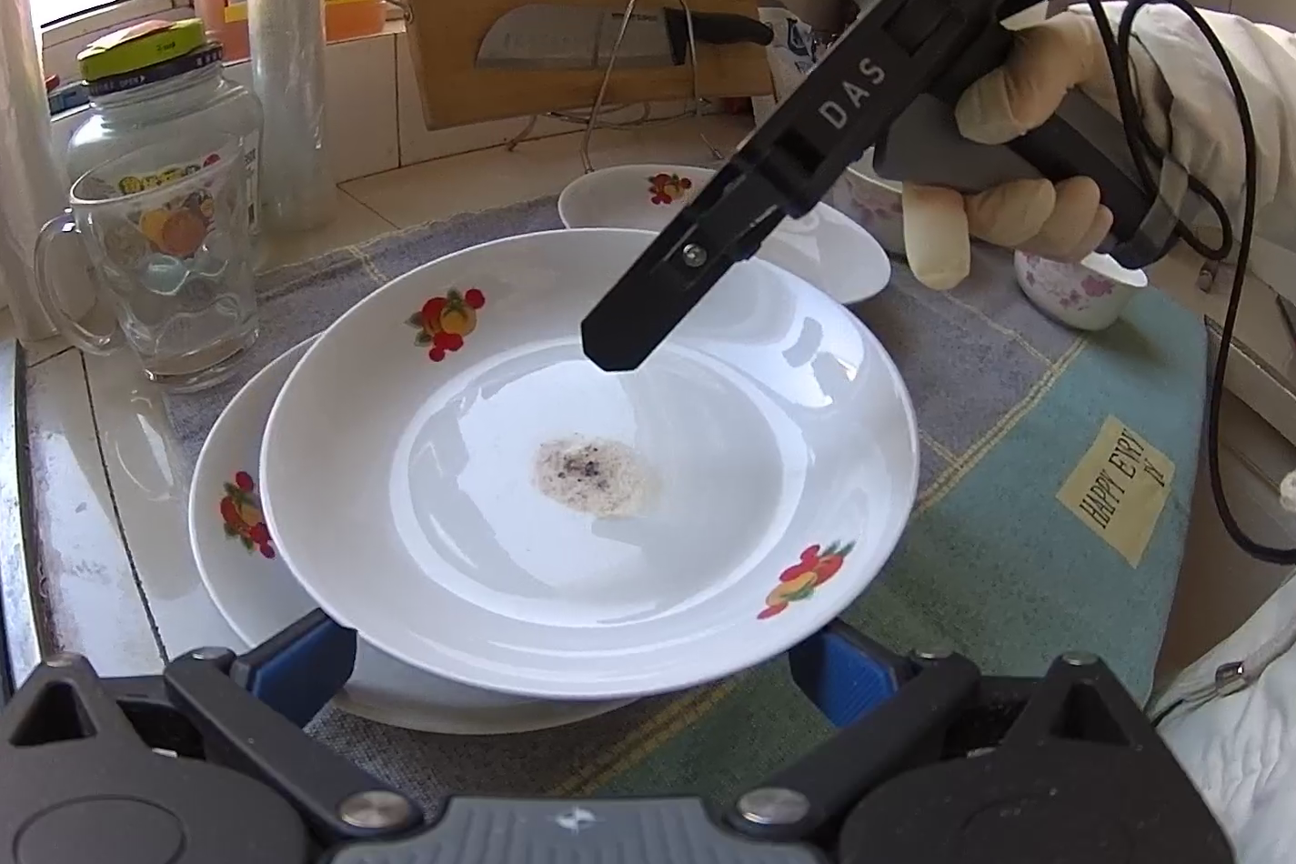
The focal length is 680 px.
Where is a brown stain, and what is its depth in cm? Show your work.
Location: (582, 494)
Edge pixels: (534, 470), (646, 483)
Size in pixels = √((646 − 534)² + (483 − 470)²) = 113 px
Physical size ≈ 3.2 cm
Distance = focal length × physical size ÷ size in pixels = 680 × 3.2 ÷ 113 = 19.3 cm
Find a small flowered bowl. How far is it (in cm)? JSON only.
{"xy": [1073, 294], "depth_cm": 34.8}
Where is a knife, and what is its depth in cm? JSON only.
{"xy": [567, 37], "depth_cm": 41.2}
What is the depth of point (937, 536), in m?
0.23
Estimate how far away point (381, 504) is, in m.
0.18
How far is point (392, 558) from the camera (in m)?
0.16
